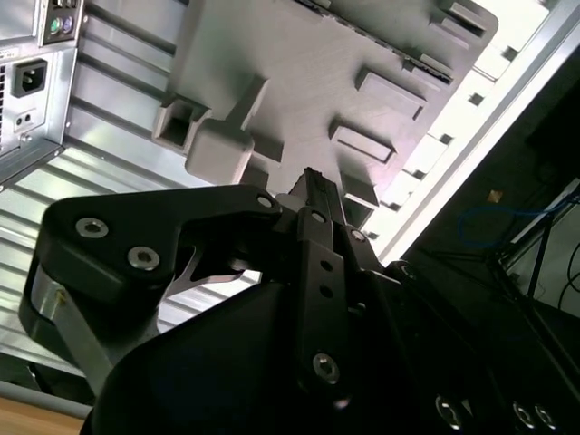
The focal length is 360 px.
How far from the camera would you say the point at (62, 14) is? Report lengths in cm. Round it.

Close to 25 cm.

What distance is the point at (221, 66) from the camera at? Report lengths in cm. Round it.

It's about 29 cm away.

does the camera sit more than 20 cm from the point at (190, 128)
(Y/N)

Y.

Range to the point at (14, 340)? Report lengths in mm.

About 488 mm from the camera.

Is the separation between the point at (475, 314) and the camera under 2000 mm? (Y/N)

Y.

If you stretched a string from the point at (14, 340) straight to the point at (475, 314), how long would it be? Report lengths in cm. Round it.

155 cm or so.

